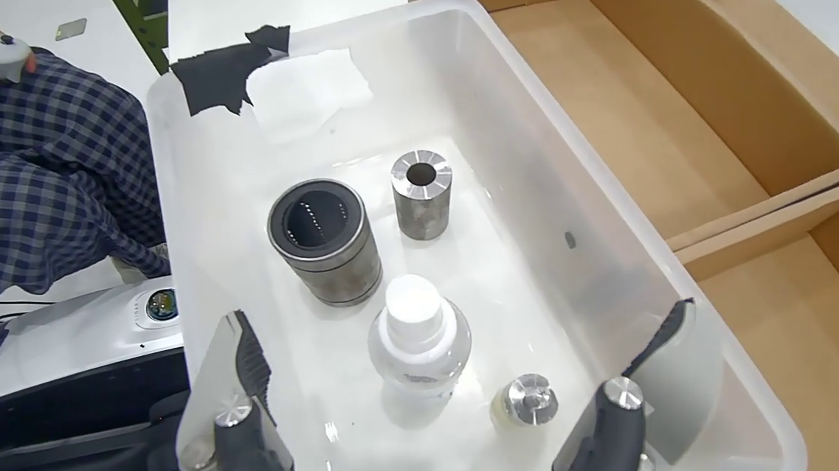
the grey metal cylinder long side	6.0 centimeters
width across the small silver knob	2.5 centimeters
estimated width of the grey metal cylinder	3.5 centimeters
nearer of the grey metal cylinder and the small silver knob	The small silver knob
